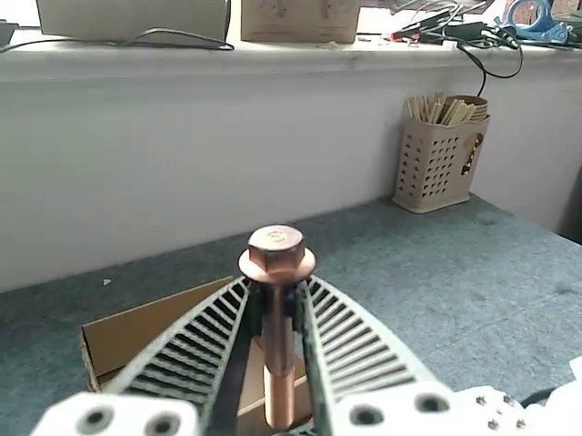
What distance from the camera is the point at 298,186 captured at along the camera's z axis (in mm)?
643

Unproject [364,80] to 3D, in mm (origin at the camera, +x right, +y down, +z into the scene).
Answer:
(111, -208, 621)

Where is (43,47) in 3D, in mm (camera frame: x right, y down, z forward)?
(-228, -157, 379)

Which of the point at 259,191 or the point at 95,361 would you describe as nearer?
the point at 95,361

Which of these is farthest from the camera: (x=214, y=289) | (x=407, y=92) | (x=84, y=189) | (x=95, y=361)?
(x=407, y=92)

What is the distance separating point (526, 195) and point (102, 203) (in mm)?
976

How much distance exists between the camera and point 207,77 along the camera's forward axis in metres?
0.496

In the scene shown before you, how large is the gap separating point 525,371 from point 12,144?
0.571m

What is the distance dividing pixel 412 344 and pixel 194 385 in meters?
0.398

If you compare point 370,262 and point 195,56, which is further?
point 370,262

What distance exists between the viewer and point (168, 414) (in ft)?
0.238

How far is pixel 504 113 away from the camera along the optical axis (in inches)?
32.72

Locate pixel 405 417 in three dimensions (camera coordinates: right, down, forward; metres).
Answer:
(0.020, 0.035, 0.072)

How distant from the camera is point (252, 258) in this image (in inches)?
4.95

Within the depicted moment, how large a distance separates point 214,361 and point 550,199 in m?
1.247

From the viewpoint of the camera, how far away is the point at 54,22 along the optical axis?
1.294 ft

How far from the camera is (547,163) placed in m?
1.017

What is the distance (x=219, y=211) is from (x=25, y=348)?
278 millimetres

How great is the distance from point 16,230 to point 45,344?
0.136 metres

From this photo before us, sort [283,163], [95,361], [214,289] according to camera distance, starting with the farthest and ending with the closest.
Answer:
[283,163]
[214,289]
[95,361]

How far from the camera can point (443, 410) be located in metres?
0.075

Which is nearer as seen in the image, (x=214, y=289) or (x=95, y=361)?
(x=95, y=361)

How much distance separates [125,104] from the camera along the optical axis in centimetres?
46.2
